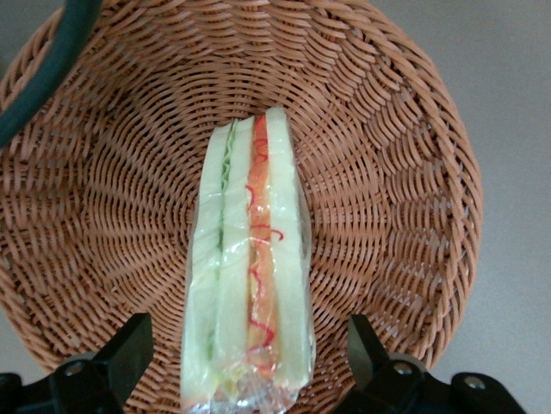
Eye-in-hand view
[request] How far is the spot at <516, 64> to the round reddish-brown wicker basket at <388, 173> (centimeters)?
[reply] ~11.0 cm
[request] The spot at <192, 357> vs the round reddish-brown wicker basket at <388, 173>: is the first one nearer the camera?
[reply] yes
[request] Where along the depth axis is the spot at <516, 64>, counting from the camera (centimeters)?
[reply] ~21.6 cm
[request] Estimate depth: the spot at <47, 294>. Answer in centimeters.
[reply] ~22.4 cm
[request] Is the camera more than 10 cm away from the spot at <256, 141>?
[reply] yes
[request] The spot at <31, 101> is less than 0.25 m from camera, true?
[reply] yes
